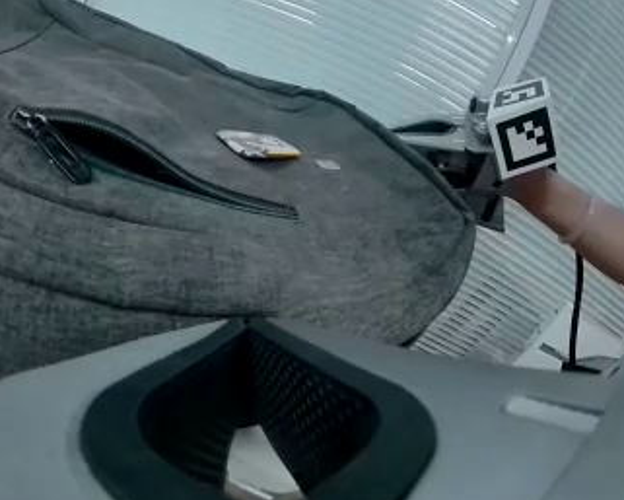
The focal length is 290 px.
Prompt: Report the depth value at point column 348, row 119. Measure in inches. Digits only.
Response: 12.4

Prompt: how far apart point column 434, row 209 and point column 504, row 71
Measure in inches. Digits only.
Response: 20.6

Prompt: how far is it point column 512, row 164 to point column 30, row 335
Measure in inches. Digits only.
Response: 13.9

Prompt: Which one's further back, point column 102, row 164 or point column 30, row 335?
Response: point column 102, row 164

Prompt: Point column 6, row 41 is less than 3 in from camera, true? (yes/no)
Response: No

